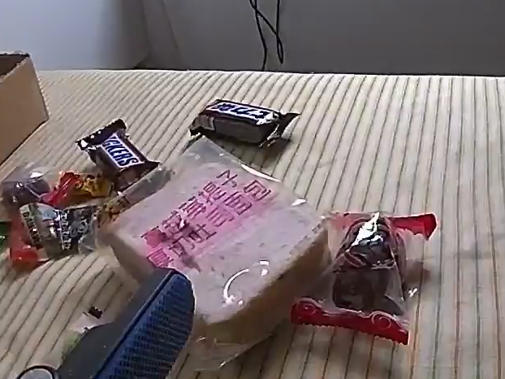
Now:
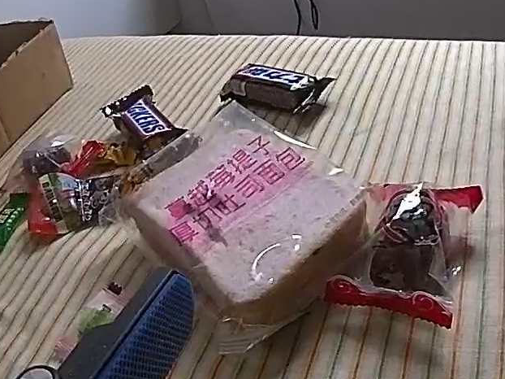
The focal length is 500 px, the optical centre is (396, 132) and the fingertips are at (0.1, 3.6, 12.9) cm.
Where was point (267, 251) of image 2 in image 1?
[238, 276]
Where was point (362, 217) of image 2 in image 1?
[324, 244]
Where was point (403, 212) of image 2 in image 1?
[362, 239]
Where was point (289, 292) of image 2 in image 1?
[258, 314]
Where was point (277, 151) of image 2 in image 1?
[244, 183]
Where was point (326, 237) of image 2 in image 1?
[291, 262]
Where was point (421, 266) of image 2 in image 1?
[379, 288]
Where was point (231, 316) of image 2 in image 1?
[206, 336]
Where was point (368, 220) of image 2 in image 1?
[329, 247]
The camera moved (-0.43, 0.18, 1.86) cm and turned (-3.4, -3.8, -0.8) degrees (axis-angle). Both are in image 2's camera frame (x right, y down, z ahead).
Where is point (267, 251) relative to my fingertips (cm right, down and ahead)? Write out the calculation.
In image 1: (238, 276)
Lens distortion: too large to triangulate
Depth by eye ≈ 19.7 cm
Right of the camera ≈ -5.3 cm
Down from the camera ≈ 4.9 cm
From the fingertips = (right, down, depth) − fingertips = (-5.3, 4.9, 19.7) − (0.1, 3.6, 12.9) = (-5.4, 1.3, 6.8) cm
Is that point where the fingertips would close? no
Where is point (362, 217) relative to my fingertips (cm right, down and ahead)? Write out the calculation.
In image 1: (324, 244)
Lens distortion: small
With the camera's turn undone = (324, 244) rotated by (3.4, 3.8, 0.8) degrees = (357, 212)
Disparity in x = 357 − 362 = -5 px, too small to triangulate
Depth by eye ≈ 21.4 cm
Right of the camera = (x − centre x) × depth / focal length = (362 − 396) × 21.4 / 500 = -1.5 cm
Down from the camera = (y − centre y) × depth / focal length = (217 − 132) × 21.4 / 500 = 3.6 cm
From the fingertips = (right, down, depth) − fingertips = (-1.5, 3.6, 21.4) − (0.1, 3.6, 12.9) = (-1.6, 0.0, 8.5) cm
Is that point where the fingertips would close? no
